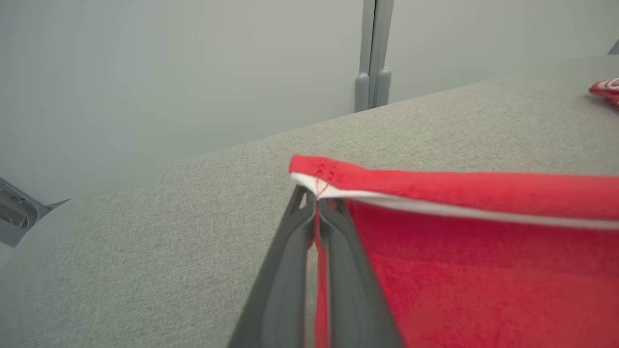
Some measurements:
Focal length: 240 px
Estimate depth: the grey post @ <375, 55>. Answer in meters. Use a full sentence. The grey post @ <375, 55> sits 0.618 meters from the camera.
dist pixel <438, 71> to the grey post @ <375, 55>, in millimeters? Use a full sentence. The distance of pixel <438, 71> from the grey post @ <375, 55> is about 228 millimeters.
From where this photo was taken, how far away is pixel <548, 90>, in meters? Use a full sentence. The distance between the lens and pixel <548, 90> is 0.328 meters.
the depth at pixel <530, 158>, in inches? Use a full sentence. The distance from the camera to pixel <530, 158> is 9.3 inches.
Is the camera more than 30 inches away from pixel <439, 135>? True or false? False.
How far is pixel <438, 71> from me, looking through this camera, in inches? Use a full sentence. Pixel <438, 71> is at a depth of 27.6 inches.
